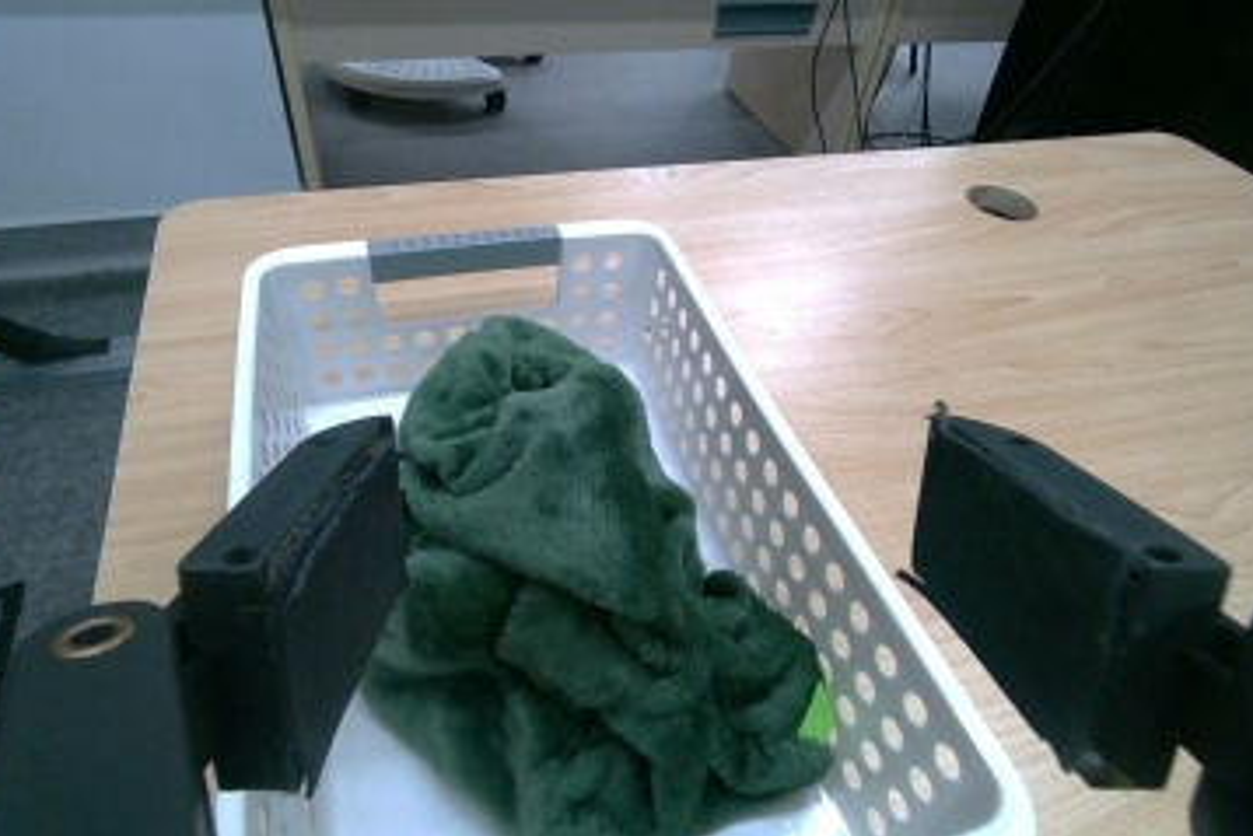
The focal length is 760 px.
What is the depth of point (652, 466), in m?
0.249
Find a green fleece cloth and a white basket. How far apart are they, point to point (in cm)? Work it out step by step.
Green fleece cloth: pixel (593, 676), depth ≈ 20.1 cm
White basket: pixel (330, 362), depth ≈ 32.9 cm
Difference across the image ≈ 14.6 cm
Depth difference = 32.9 - 20.1 = 12.8 cm
Distance = √(difference across the image² + depth difference²) = √(14.6² + 12.8²) = 19.4 cm
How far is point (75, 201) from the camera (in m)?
1.350
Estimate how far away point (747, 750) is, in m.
0.232
